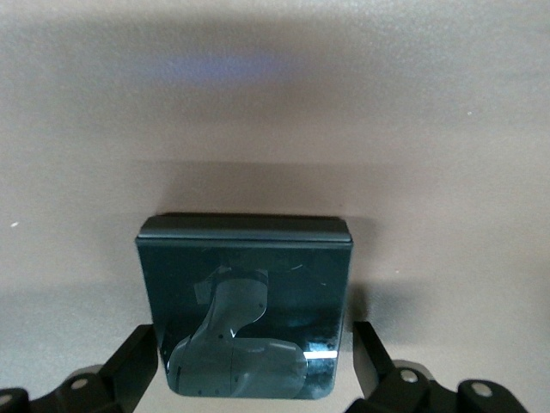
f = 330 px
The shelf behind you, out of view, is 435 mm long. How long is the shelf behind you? The shelf behind you is 435 mm long.
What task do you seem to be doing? Grasping or placing a dark object
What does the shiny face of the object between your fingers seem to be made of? Glass or glossy plastic
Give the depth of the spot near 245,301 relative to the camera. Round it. The depth is 12 cm.
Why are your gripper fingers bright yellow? They aren't yellow; the gripper fingers are black.
